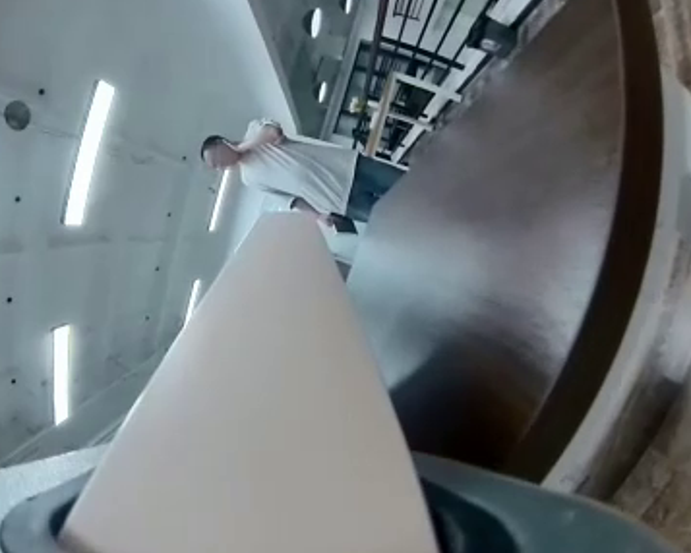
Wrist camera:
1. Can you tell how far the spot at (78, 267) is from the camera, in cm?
272.0
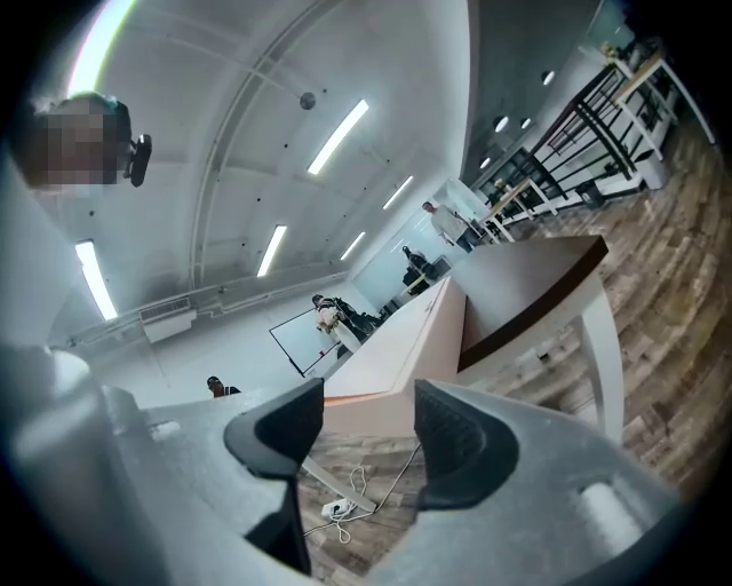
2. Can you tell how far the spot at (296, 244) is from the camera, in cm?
481.7
